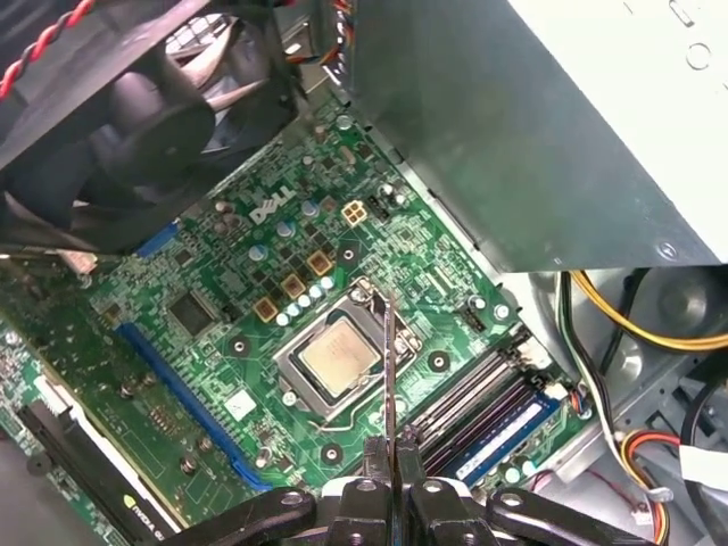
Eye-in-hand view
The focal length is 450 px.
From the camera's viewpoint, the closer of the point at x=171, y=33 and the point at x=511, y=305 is the point at x=171, y=33.
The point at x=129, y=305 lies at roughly 233 mm from the camera.
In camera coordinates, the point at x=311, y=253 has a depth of 239 mm.
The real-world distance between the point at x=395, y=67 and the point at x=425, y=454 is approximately 188 mm.
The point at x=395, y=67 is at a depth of 178 mm.
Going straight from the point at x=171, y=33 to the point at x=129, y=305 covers 174 mm.
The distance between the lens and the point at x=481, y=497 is 232 mm.
